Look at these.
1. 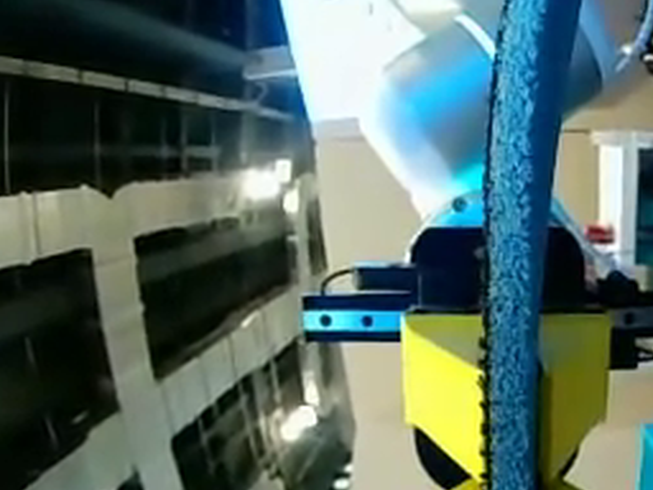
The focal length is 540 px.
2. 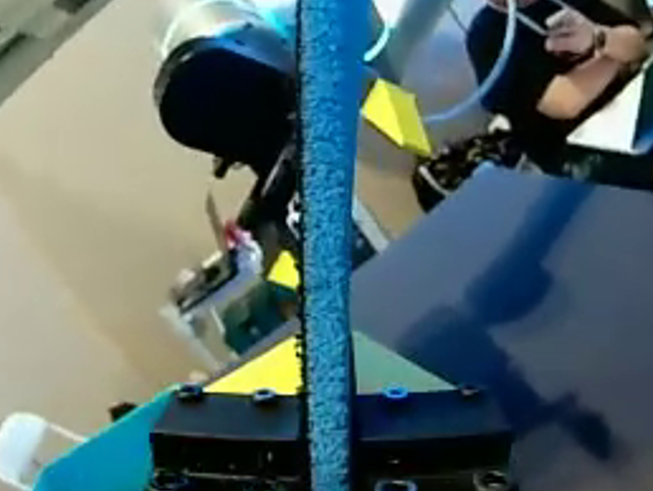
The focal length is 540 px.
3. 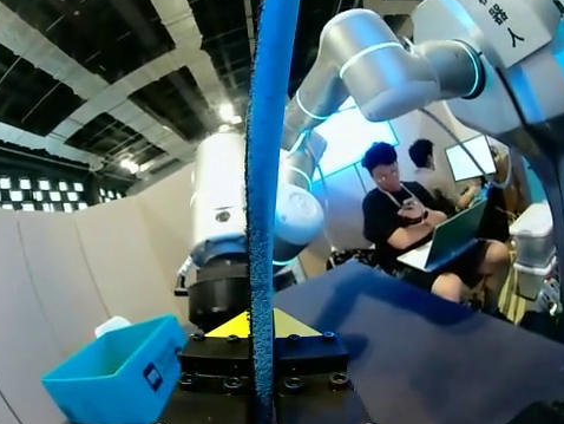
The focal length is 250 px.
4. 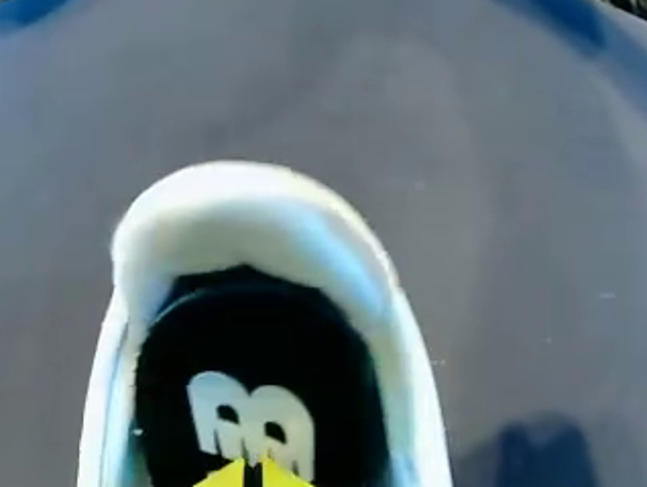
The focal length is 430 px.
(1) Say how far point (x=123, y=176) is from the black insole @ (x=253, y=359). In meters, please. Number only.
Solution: 0.15
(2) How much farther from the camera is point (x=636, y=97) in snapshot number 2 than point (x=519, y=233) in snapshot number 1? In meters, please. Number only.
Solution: 1.07
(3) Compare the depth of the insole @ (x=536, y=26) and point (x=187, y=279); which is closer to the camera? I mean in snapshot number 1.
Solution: insole @ (x=536, y=26)
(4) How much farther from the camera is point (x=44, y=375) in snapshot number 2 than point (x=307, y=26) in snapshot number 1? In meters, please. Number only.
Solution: 0.48
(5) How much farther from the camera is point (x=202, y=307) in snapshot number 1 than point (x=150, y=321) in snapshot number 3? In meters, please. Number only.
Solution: 5.08
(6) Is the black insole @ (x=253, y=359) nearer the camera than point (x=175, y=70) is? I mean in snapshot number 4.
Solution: Yes.
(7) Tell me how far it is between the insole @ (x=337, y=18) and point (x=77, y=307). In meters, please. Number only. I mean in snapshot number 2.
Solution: 2.81
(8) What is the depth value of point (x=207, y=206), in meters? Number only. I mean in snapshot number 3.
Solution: 0.27
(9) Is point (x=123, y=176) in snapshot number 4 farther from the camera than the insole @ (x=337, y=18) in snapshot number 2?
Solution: Yes.
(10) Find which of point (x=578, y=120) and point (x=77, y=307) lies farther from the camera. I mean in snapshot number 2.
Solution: point (x=77, y=307)
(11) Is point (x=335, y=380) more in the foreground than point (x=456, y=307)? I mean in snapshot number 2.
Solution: Yes.
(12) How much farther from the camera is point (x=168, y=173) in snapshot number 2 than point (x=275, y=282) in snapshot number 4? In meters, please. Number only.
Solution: 2.28
